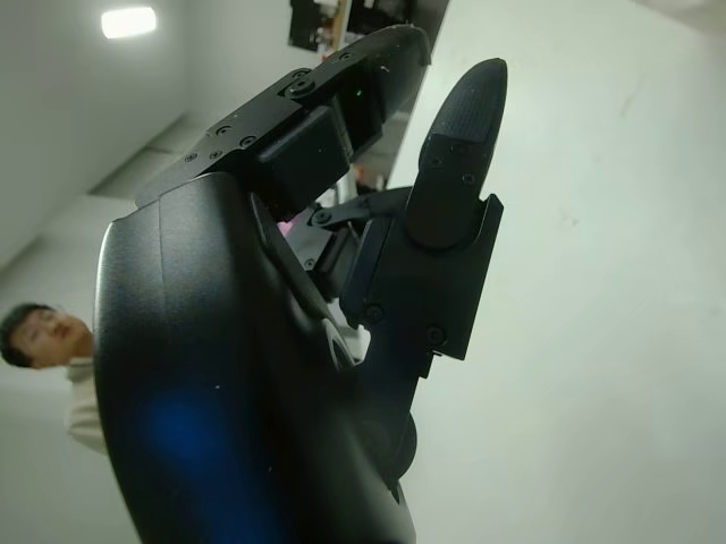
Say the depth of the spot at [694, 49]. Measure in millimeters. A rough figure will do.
Approx. 162 mm
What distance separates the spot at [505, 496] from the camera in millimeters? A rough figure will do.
Approx. 279 mm
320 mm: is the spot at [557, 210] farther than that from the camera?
No
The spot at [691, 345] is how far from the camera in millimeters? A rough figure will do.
Approx. 165 mm
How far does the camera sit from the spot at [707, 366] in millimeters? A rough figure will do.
Approx. 159 mm
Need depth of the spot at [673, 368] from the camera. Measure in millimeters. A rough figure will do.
Approx. 173 mm
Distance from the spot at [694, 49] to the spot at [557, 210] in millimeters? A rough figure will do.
Approx. 114 mm
